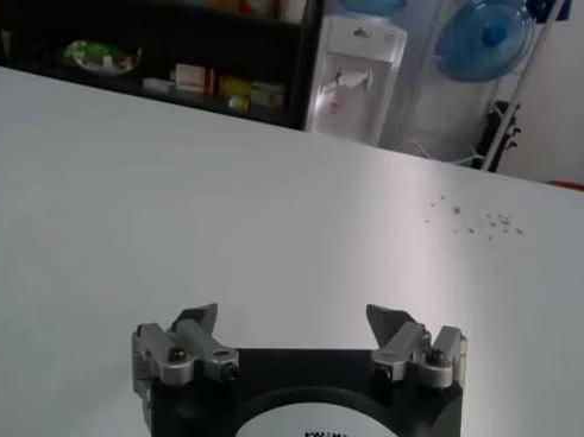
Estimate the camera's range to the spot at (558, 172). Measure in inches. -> 71.1 in or so.
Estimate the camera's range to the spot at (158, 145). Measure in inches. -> 20.1 in or so.
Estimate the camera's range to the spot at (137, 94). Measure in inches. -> 66.6 in or so.
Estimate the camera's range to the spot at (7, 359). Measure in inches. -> 9.0 in or so.
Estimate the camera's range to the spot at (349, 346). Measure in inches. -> 11.0 in or so.
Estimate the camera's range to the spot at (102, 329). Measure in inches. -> 10.2 in or so.
